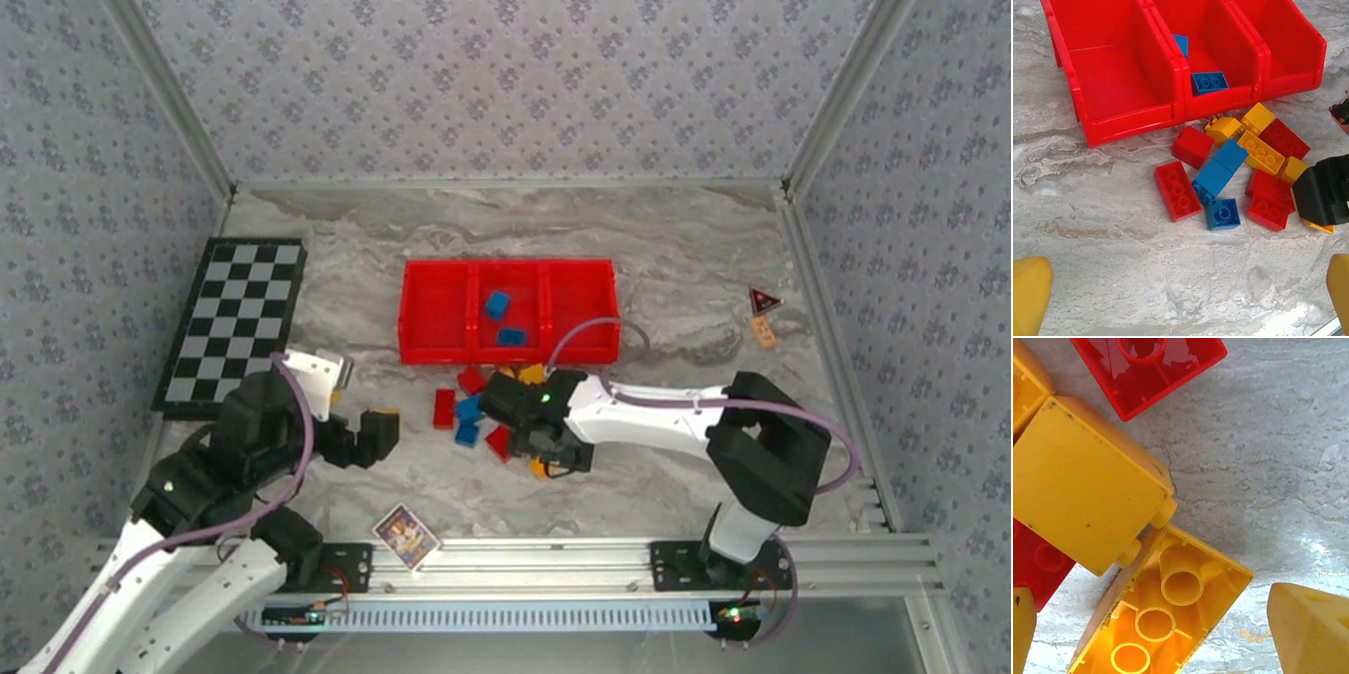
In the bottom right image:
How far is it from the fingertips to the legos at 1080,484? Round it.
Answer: 4 cm
